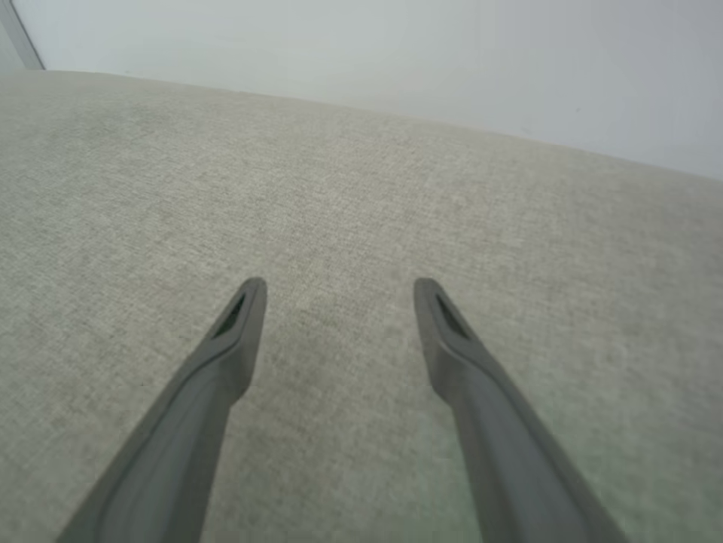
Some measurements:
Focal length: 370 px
Operator: Does pixel x=343, y=228 or pixel x=703, y=148 sit farther from the camera?
Robot: pixel x=703, y=148
Operator: what is distance of the pale wall @ x=457, y=69 to the camera
Round it.
Robot: about 39 cm
Operator: Using depth, how far is pixel x=184, y=120 from the pale wall @ x=457, y=69? Round it.
Robot: about 29 cm
Operator: Is pixel x=331, y=453 or pixel x=153, y=195 the nearer one?
Robot: pixel x=331, y=453
Operator: Is pixel x=618, y=24 further back in the scene than pixel x=184, y=120?
Robot: yes
Operator: please estimate depth for pixel x=364, y=427
Round it.
Robot: about 9 cm
